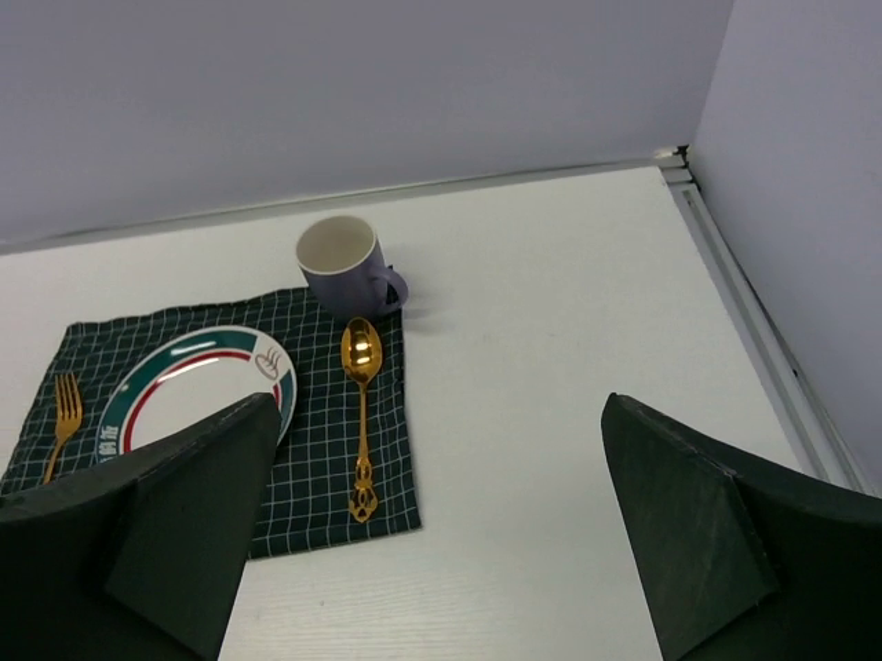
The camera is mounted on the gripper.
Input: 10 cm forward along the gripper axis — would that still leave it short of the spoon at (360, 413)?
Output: yes
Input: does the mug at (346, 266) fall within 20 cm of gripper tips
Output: no
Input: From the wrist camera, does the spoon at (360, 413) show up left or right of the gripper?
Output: left
